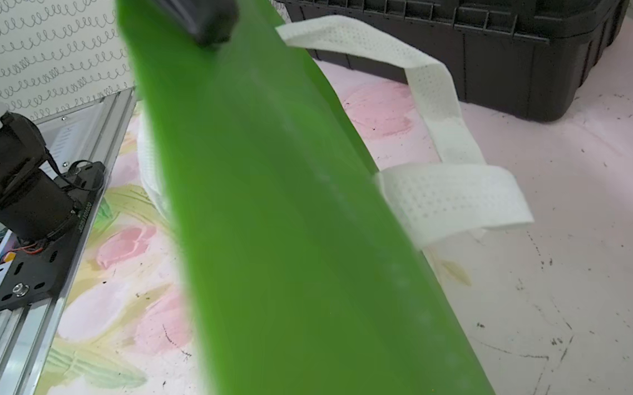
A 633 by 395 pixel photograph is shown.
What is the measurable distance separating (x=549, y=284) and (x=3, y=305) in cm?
51.5

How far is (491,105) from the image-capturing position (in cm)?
39.0

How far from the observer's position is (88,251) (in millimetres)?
450

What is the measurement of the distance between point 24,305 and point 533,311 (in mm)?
484

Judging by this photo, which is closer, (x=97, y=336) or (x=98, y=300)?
(x=97, y=336)

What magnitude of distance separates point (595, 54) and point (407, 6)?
20.3 centimetres

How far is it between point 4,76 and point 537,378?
851 mm

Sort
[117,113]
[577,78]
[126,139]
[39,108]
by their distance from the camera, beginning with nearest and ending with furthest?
[577,78]
[126,139]
[117,113]
[39,108]

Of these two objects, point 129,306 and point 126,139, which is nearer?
point 129,306

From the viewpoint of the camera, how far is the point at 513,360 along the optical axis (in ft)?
0.794

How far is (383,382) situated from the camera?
70 mm

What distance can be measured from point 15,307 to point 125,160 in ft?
0.681

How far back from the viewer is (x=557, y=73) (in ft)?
1.012

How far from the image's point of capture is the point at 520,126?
36.6cm

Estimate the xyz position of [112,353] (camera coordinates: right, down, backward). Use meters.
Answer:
(-0.176, 0.126, -0.351)

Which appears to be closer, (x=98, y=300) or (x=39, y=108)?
(x=98, y=300)

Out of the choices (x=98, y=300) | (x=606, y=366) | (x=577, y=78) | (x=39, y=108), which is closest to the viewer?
(x=606, y=366)

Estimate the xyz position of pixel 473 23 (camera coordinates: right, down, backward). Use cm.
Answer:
(14.5, -15.0, -32.6)

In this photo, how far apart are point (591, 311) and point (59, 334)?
45.6cm

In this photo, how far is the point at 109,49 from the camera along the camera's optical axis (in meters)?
0.660

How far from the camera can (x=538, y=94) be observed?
0.335m

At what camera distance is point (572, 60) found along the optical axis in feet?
0.977

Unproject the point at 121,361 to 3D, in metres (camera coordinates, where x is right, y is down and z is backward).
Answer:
(-0.164, 0.130, -0.342)
